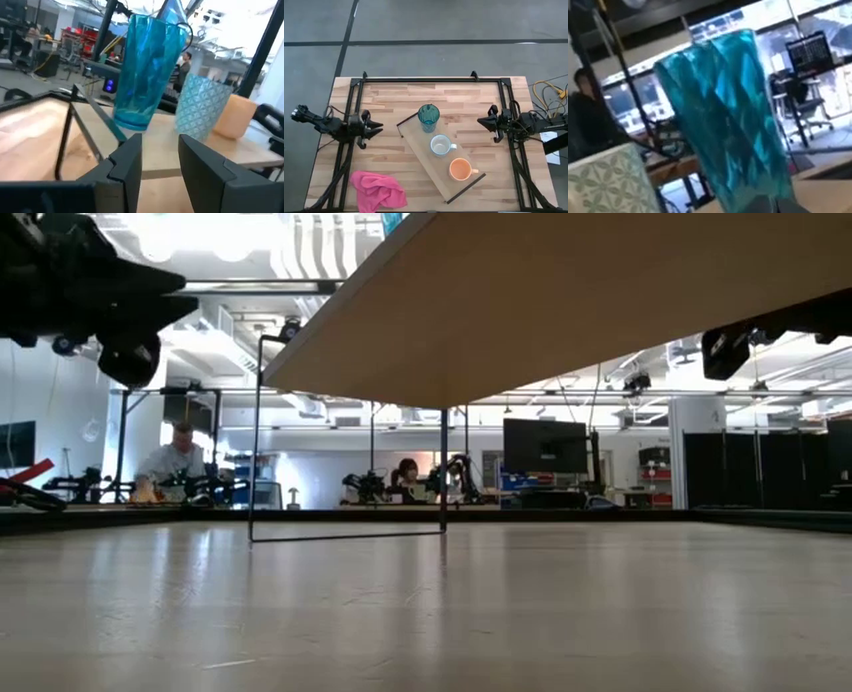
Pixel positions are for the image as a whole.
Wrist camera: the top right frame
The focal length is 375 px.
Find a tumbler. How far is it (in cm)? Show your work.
Position in the image: (724, 125)
Edge pixels: (688, 143), (771, 108)
Size in pixels = sqrt((771 - 688)^2 + (143 - 108)^2) = 90 px
True size: about 7.5 cm
Distance from the camera = focal length * true size / size in pixels = 375 * 7.5 / 90 = 31.2 cm
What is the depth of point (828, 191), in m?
0.343
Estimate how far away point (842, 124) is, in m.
4.838
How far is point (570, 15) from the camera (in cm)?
210.8
